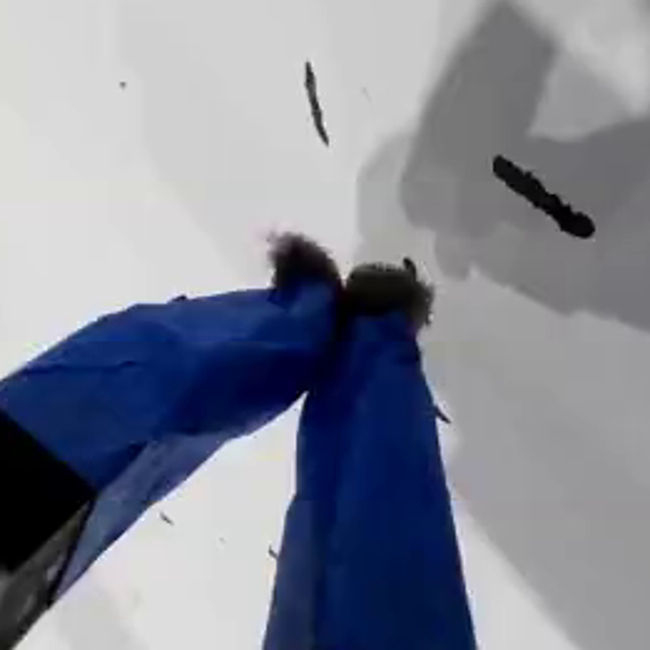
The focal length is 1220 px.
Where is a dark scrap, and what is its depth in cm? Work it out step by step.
Position in the image: (544, 197)
Endpoints: (493, 159), (592, 238)
Size in the image = √((592 − 493)² + (238 − 159)²) = 127 px
Physical size ≈ 1.9 cm
Distance from the camera = focal length × physical size ÷ size in the image = 1220 × 1.9 ÷ 127 = 18.3 cm
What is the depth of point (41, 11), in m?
0.247
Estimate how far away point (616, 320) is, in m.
0.167
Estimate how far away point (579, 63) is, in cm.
15.9
